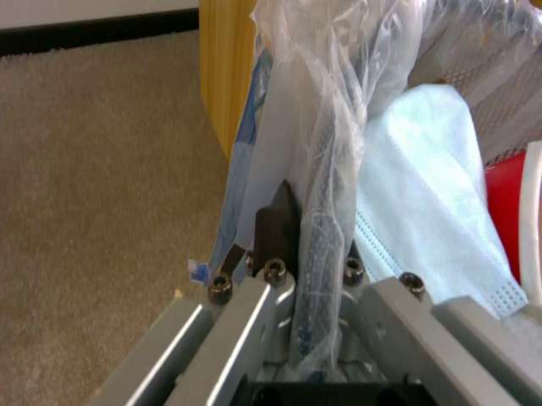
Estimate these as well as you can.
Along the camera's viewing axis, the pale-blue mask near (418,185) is 12.1 centimeters out.
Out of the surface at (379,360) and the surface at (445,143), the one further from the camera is the surface at (445,143).
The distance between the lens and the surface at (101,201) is 55.8 centimeters.
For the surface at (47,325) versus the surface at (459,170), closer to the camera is the surface at (459,170).
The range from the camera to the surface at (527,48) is 14.3 centimeters.
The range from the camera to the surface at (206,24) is 56.7 centimeters.
